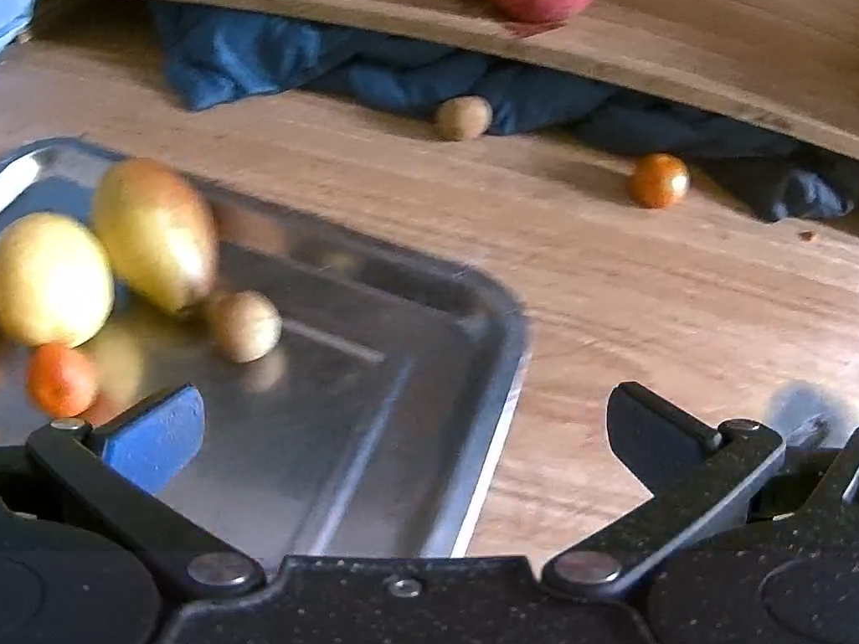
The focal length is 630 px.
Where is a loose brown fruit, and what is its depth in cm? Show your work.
Location: (463, 119)
Edges: (434, 118), (491, 118)
Span in pixels = 491 - 434 = 57 px
True span ≈ 3.3 cm
Distance = focal length * true span / span in pixels = 630 * 3.3 / 57 = 36.5 cm
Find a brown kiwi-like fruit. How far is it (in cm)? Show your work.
Location: (248, 327)
Edges: (237, 292), (255, 360)
Span in pixels = sqrt((255 - 237)^2 + (360 - 292)^2) = 70 px
True span ≈ 2.8 cm
Distance = focal length * true span / span in pixels = 630 * 2.8 / 70 = 25.2 cm
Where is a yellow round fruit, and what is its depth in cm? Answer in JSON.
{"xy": [51, 280], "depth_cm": 21.7}
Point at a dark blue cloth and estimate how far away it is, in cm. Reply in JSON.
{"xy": [398, 79], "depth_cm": 38.1}
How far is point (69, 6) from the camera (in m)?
0.47
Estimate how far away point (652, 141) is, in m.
0.36
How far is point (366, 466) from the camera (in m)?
0.22
